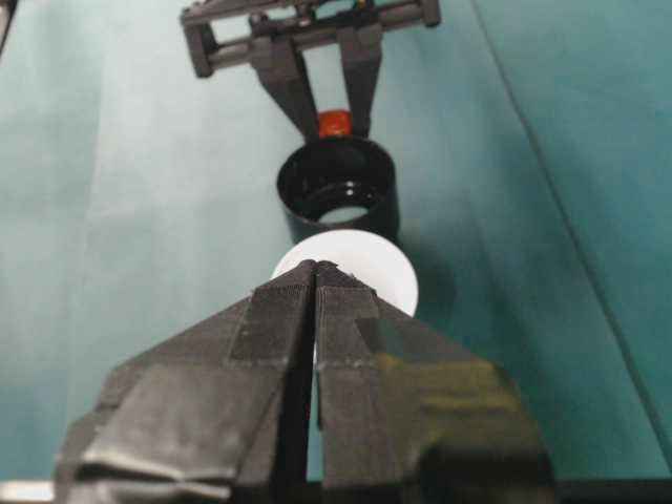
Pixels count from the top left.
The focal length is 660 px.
Tell me the distance from the camera to the spot at pixel (36, 226). Round it.
51 cm
In the actual world, the spot at pixel (449, 235) is how far from the spot at pixel (565, 16)? Round it.
26 cm
How far does the camera sit from the spot at pixel (626, 120)? Round it.
48 cm
